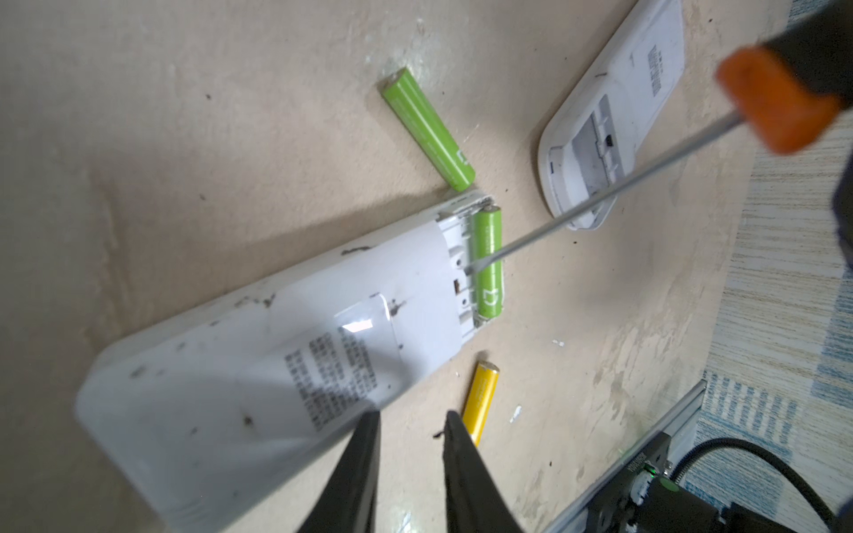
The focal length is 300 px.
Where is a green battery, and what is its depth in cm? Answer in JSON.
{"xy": [404, 97], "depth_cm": 9.2}
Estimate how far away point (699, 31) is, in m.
0.237
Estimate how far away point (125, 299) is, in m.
0.070
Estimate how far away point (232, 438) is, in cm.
7.1
